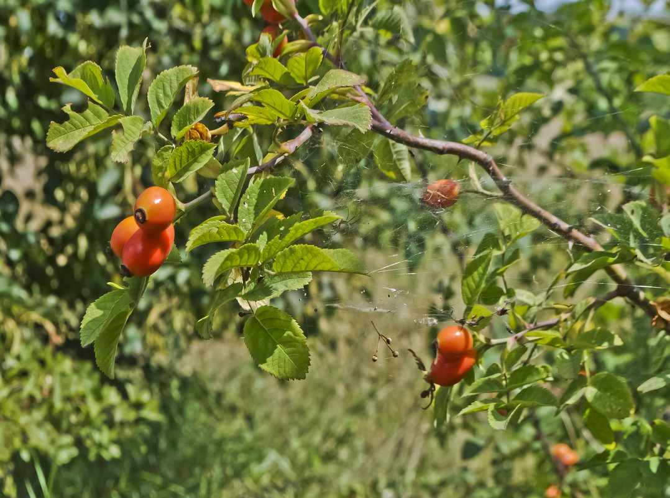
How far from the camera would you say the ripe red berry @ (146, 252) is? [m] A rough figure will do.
0.26m.
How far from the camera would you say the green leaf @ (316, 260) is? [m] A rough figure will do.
0.25m.
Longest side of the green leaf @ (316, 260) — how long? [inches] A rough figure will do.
1in.
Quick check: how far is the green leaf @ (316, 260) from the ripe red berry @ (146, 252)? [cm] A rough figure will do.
5cm.
